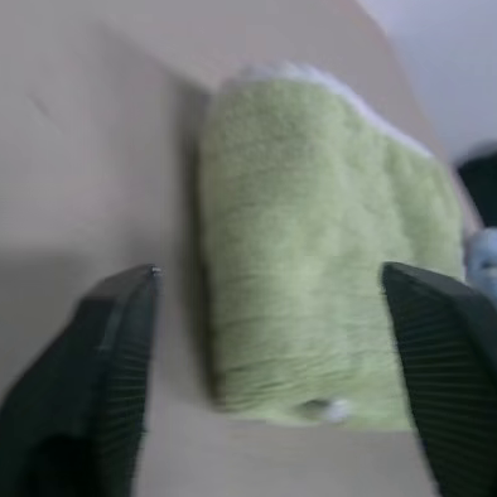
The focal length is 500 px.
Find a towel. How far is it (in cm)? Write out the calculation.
Pixel: (317, 192)
Opposite edges: (326, 75), (334, 401)
Size in the image = √((334 - 326)² + (401 - 75)²) = 326 px
True size ≈ 11.5 cm
Depth = focal length · true size / size in the image = 500 · 11.5 / 326 = 17.6 cm
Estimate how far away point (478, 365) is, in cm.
6.8
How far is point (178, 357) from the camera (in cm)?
13.2
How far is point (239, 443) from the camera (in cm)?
13.8
